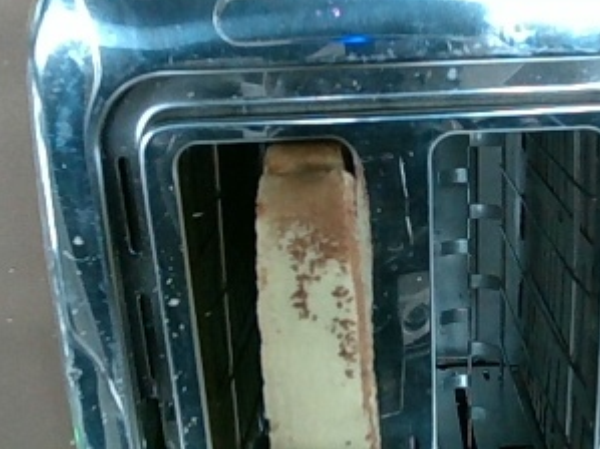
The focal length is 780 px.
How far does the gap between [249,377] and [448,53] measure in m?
0.097

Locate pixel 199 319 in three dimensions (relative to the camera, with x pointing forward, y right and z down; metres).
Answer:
(0.175, -0.022, 0.021)

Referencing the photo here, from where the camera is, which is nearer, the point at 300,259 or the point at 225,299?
the point at 300,259

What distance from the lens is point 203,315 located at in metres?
0.175

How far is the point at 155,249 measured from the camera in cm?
16.7

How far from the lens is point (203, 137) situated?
6.20 inches

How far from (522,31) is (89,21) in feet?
0.271

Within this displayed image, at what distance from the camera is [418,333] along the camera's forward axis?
0.169m

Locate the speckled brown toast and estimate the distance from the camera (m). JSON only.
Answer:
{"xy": [318, 375], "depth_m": 0.140}

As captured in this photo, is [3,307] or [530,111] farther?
[3,307]

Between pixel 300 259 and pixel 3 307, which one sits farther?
pixel 3 307

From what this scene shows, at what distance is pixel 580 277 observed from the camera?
191 millimetres

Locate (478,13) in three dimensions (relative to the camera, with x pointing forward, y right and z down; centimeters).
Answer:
(14.2, 3.4, -4.0)

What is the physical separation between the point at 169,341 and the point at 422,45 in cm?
8.4

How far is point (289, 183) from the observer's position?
0.151 meters

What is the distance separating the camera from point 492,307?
0.339 m

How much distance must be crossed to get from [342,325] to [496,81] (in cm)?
5.5

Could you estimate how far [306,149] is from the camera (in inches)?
6.32
